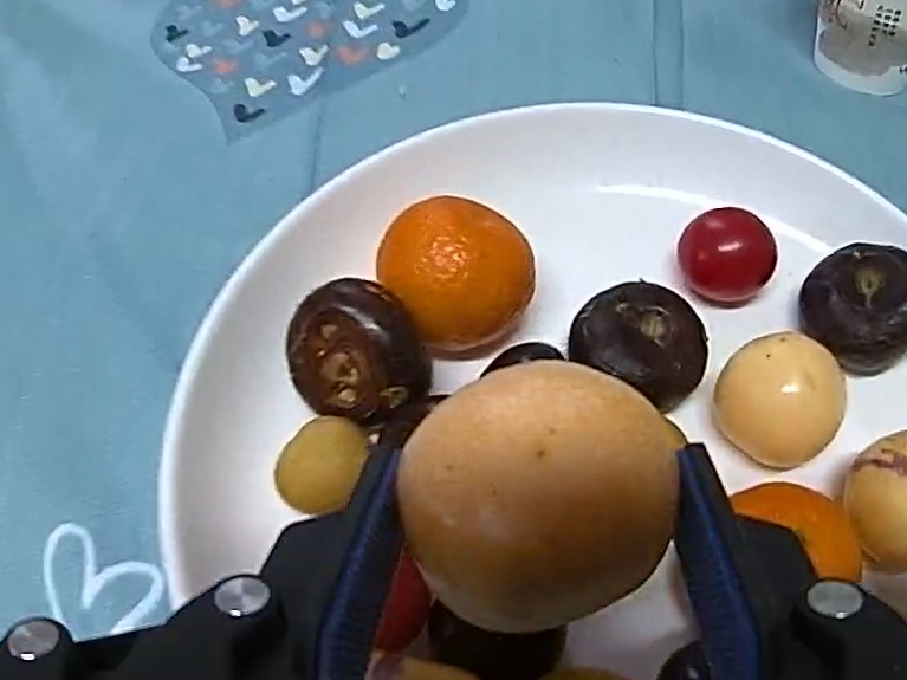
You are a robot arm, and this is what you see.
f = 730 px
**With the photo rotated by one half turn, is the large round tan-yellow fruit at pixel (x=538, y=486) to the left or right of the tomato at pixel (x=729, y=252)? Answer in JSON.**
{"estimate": "right"}

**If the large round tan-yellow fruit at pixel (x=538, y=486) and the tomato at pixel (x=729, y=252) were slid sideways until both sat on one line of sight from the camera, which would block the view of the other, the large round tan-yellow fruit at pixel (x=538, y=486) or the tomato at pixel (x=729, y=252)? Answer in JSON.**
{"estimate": "the large round tan-yellow fruit"}

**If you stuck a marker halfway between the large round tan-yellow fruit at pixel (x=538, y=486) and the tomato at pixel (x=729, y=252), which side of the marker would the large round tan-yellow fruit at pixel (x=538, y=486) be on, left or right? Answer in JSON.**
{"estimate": "left"}

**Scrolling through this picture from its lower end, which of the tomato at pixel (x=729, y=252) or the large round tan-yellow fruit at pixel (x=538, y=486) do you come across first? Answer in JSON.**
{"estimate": "the large round tan-yellow fruit"}

